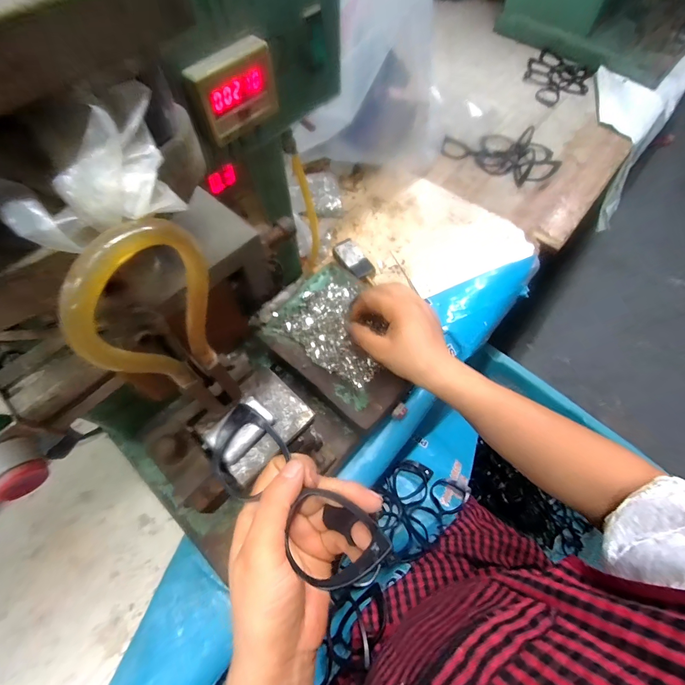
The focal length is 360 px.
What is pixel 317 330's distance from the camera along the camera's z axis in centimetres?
46.5

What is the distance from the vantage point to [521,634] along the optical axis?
24.3cm

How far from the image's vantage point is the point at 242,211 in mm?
316

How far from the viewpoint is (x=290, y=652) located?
0.210m

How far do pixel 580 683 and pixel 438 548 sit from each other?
314 millimetres

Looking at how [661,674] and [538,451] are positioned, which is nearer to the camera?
[661,674]

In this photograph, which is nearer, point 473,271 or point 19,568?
point 19,568

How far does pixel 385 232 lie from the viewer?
0.687m

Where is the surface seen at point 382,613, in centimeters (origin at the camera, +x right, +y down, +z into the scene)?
(4.6, 31.5, 41.7)

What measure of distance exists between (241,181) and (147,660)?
47.5 cm

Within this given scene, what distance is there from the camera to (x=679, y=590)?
8.43 inches

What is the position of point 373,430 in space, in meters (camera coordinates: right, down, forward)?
(0.040, 0.111, 0.454)

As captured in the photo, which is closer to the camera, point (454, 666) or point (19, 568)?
point (454, 666)

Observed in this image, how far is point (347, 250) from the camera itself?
61.6 centimetres

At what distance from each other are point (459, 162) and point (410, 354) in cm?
70.1

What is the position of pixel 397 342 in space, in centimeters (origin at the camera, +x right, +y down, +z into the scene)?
(5.9, 0.0, 38.7)

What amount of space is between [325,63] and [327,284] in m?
0.292

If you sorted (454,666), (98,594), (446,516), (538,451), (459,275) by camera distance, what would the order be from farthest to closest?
(459,275) → (446,516) → (98,594) → (538,451) → (454,666)

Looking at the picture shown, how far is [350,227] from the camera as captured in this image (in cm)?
67.9

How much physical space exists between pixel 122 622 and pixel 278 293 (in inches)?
16.28

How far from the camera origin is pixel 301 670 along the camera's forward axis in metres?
0.218

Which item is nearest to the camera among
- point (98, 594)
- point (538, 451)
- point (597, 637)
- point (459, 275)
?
point (597, 637)

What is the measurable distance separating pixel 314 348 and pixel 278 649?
30.0 centimetres
